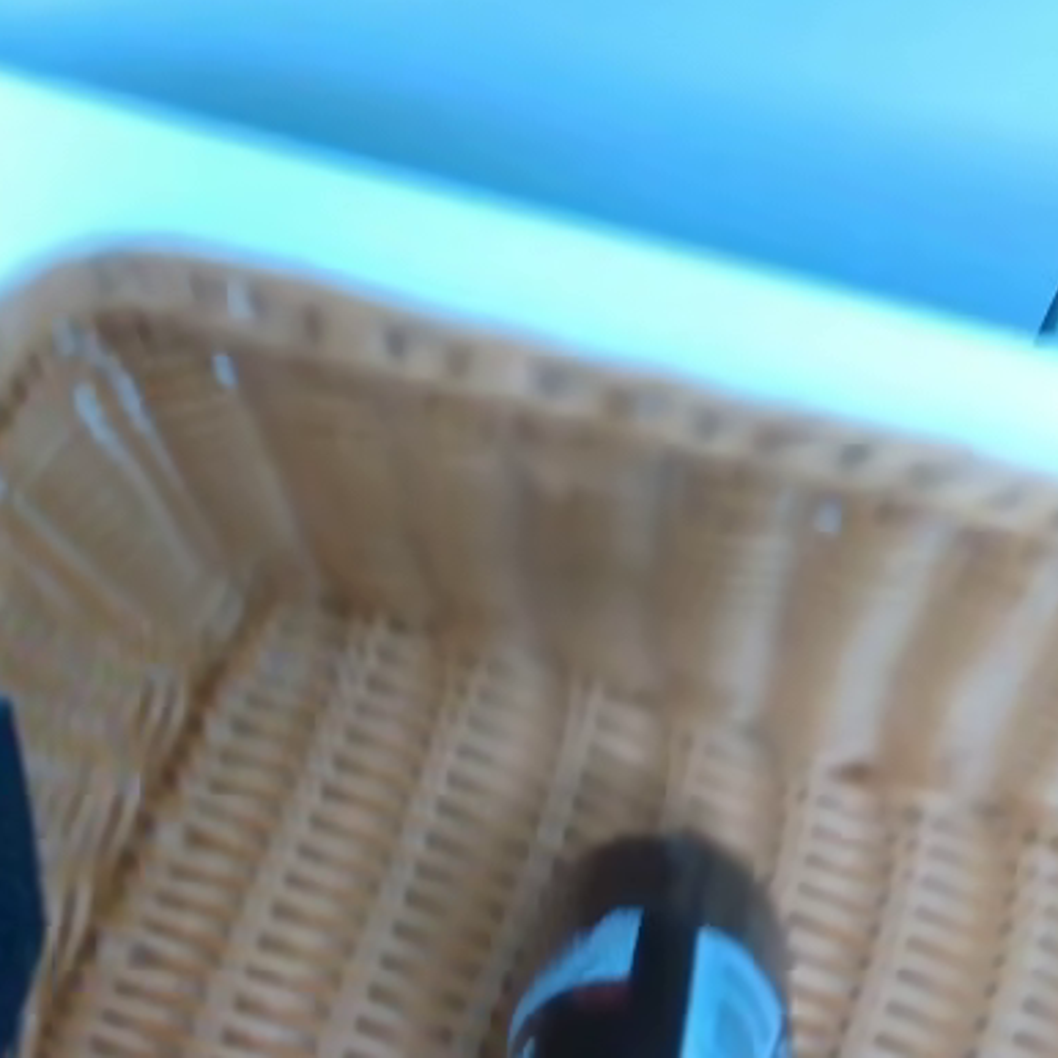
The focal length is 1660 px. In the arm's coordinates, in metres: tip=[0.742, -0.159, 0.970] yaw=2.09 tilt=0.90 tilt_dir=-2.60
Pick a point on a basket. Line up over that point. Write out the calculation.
Basket: at (371, 607)
Spot straight below the gripper: below the image
Error right in the image ≈ -0.061 m
Error up in the image ≈ 0.096 m
Image right, in the arm's axes = (cos(yaw), sin(yaw)) = (cos(2.09), sin(2.09)) = (-0.496, 0.868)
Image up, in the arm's axes = (-sin(yaw), cos(yaw)) = (-0.868, -0.496)
Move = error right * image right + error up * image up = -0.061 * (-0.496, 0.868) + 0.096 * (-0.868, -0.496) = (-0.053, -0.101) m
New position = tip + move = (0.742, -0.159) + (-0.053, -0.101) = (0.689, -0.260) m
Distance to move = sqrt((-0.053)^2 + (-0.101)^2) = 0.114 m
Lined up already (within 0.02 m)? 0.114 >= 0.02, so no
